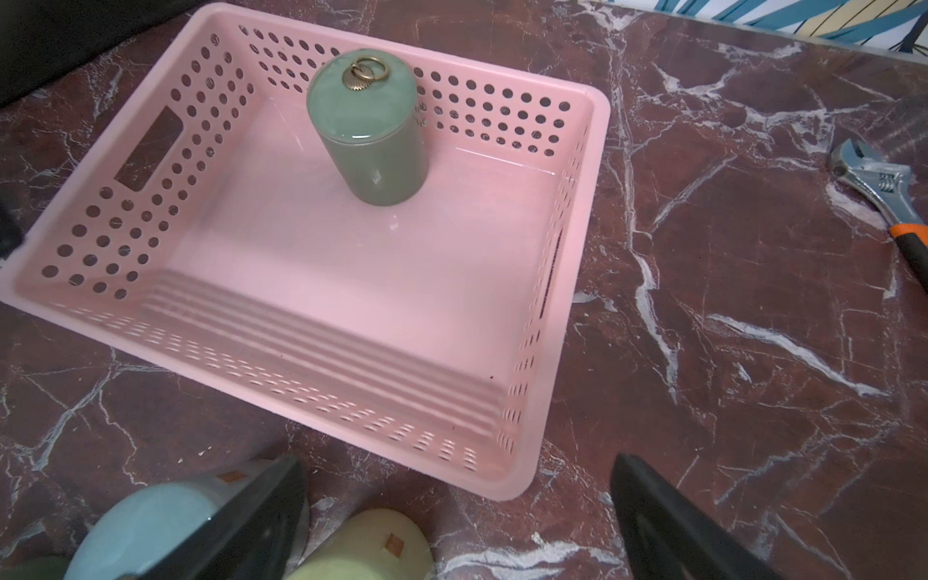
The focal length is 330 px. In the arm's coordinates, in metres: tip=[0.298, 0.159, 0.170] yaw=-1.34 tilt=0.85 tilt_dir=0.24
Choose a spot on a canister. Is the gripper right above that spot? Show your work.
Canister: pixel (370, 136)
Spot straight below the gripper: (458, 448)
Error right in the image ≈ -0.062 m
Error up in the image ≈ 0.184 m
Image right, in the arm's axes = (cos(yaw), sin(yaw)) = (cos(-1.34), sin(-1.34)) = (0.229, -0.973)
Image up, in the arm's axes = (-sin(yaw), cos(yaw)) = (0.973, 0.229)
Move = error right × image right + error up × image up = -0.062 × (0.229, -0.973) + 0.184 × (0.973, 0.229) = (0.165, 0.102) m
New position = tip + move = (0.298, 0.159) + (0.165, 0.102) = (0.463, 0.261) m
Length of the move = √(0.165² + 0.102²) = 0.194 m
Lined up (within 0.02 m)? 0.194 ≥ 0.02, so no
